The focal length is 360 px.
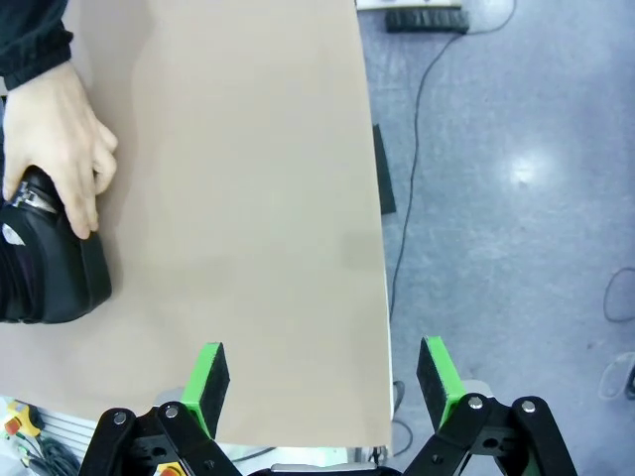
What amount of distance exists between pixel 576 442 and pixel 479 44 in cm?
192.1

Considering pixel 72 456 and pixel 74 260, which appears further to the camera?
pixel 72 456

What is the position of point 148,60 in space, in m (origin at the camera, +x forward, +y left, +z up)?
(0.288, 0.162, 0.177)

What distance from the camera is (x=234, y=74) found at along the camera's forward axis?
284 millimetres

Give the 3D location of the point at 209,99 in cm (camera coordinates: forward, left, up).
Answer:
(29.1, 9.5, 12.9)

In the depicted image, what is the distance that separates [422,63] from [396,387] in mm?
1192

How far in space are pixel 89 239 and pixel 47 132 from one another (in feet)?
0.380

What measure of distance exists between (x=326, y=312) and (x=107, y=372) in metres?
0.292

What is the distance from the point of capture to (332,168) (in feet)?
0.965

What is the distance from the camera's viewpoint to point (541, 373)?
124.9 cm

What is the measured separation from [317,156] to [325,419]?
26.7cm

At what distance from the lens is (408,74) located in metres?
1.081

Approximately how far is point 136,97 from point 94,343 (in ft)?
0.946

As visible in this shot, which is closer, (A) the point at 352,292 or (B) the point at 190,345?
(A) the point at 352,292

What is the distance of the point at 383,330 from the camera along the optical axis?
1.058 ft

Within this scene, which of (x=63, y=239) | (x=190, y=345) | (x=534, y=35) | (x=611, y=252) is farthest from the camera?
(x=611, y=252)

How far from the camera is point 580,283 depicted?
1153 millimetres

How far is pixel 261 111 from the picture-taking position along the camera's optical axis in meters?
0.289

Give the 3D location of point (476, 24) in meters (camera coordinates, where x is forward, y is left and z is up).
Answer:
(1.003, -0.554, 0.769)

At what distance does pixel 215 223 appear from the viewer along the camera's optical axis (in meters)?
0.317

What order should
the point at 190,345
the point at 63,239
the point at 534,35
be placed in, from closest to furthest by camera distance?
1. the point at 63,239
2. the point at 190,345
3. the point at 534,35

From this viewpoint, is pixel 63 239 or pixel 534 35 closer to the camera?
pixel 63 239

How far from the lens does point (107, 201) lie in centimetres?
32.5
